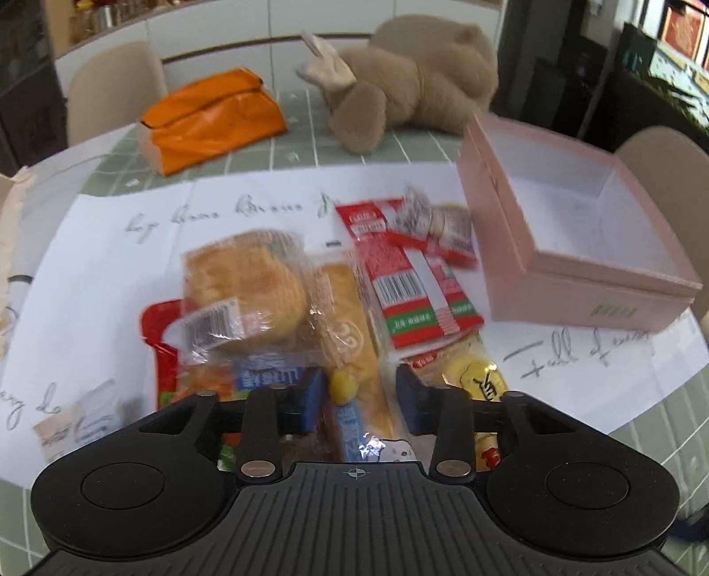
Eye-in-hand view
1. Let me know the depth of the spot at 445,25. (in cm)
60.4 centimeters from the camera.
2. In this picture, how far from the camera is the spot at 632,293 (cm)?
Maybe 17.6 centimeters.
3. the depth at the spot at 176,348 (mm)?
About 165 millimeters from the camera.
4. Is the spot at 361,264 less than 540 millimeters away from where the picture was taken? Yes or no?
yes
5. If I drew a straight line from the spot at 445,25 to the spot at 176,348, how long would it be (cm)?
Around 88.4 centimeters, point to point.
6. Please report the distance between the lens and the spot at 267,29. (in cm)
It's about 80.3 centimeters away.
